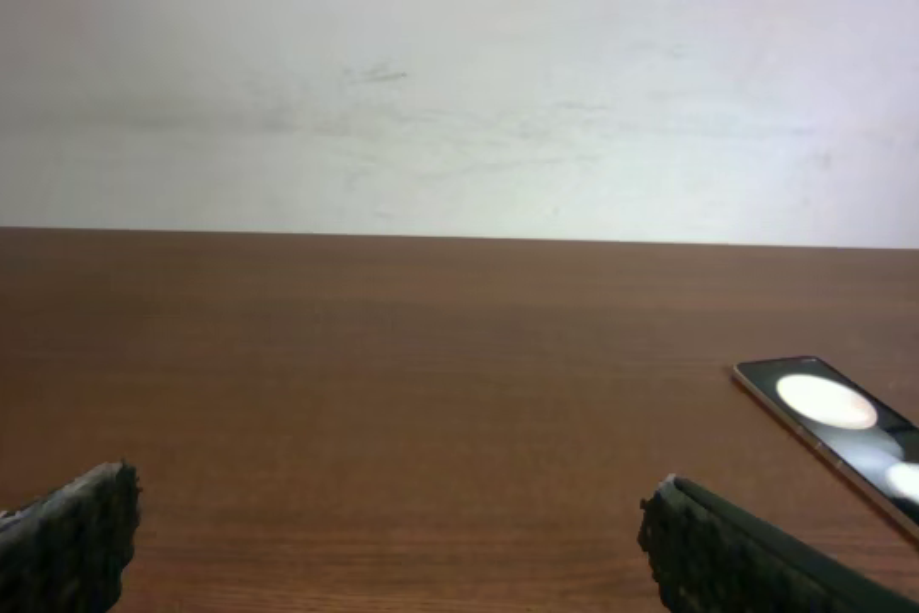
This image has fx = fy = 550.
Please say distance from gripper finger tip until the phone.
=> 37.4 cm
